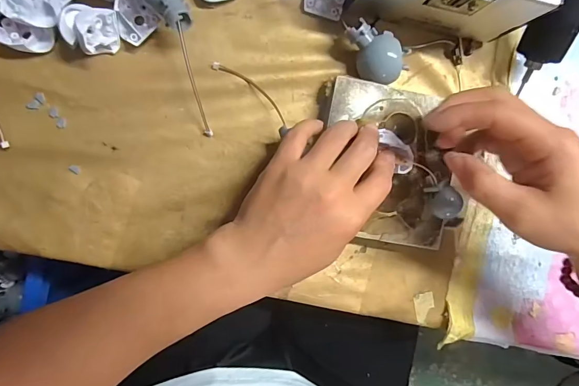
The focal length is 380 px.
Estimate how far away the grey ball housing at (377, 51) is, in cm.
29.5
